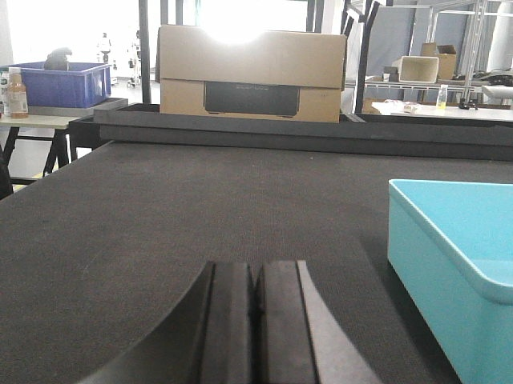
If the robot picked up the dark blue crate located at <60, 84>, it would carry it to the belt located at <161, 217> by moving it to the right in the frame.
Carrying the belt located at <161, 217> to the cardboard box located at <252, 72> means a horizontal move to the right in the frame.
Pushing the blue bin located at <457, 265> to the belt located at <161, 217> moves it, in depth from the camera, farther
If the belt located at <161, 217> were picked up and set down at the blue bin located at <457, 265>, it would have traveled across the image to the right.
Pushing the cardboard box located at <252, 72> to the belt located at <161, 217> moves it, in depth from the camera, closer
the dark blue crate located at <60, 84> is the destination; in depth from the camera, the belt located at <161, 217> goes farther
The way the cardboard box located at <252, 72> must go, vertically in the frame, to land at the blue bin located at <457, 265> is down.
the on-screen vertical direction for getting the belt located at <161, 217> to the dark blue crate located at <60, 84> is up
